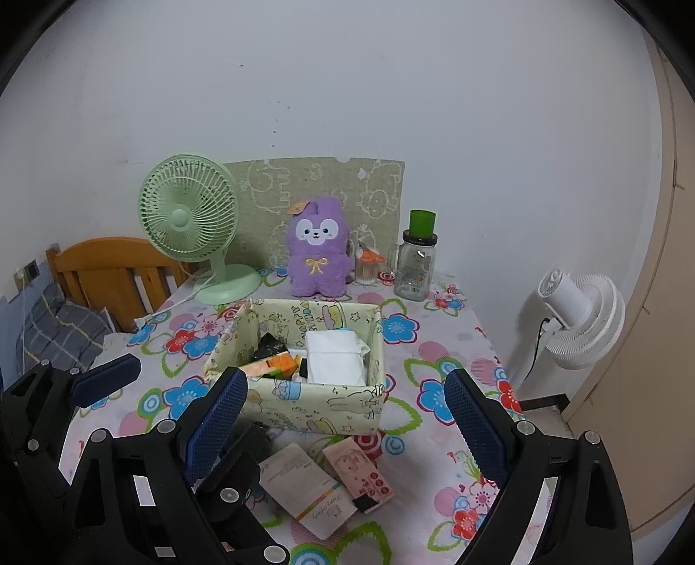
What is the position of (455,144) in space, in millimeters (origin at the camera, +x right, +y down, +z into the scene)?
(257, -356, 513)

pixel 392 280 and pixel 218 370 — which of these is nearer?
pixel 218 370

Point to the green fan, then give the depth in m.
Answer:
(191, 217), 0.401 m

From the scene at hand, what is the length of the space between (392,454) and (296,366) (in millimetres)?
160

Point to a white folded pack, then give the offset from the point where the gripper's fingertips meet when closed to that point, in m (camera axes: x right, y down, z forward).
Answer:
[335,363], offset (-0.013, 0.040, 0.174)

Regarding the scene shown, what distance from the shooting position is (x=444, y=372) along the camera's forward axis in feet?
1.283

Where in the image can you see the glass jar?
(417, 265)

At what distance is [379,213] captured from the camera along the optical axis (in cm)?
61.5

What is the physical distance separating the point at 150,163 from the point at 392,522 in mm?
916

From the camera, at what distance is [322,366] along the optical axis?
297 millimetres

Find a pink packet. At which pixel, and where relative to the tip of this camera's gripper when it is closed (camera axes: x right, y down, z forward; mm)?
[359, 474], offset (13, 156, 117)

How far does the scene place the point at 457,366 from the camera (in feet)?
1.317

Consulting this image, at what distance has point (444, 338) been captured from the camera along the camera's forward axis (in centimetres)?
46.0

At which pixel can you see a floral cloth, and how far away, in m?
(439, 348), 0.440 m

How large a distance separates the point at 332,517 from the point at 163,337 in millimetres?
438

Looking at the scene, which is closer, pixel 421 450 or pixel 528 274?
pixel 421 450

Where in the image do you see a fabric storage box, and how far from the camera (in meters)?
[304, 404], 0.258 meters

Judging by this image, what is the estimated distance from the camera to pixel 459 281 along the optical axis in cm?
69.7

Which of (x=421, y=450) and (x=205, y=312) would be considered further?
(x=205, y=312)

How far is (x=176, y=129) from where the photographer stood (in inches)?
19.37

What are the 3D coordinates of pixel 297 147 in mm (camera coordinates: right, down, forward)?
(-110, -343, 539)

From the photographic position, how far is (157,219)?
397 millimetres

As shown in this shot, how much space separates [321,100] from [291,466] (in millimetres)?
664
